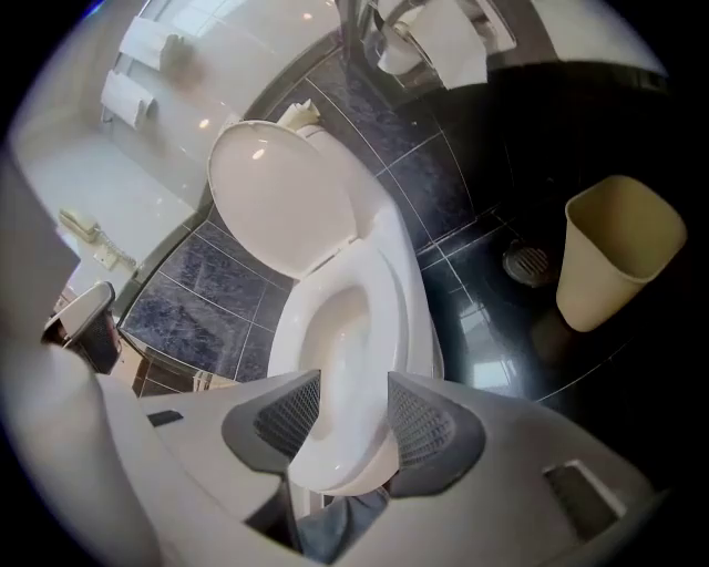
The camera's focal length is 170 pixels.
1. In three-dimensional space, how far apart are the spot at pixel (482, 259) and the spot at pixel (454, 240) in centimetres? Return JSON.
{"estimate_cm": 16.2}
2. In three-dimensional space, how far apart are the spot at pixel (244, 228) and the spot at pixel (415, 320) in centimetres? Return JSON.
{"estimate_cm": 50.0}
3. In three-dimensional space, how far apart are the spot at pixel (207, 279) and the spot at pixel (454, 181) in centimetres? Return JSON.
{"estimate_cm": 101.3}
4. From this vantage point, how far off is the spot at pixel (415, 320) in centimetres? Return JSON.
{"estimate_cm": 21.9}
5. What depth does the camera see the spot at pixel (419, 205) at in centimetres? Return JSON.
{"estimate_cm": 59.9}
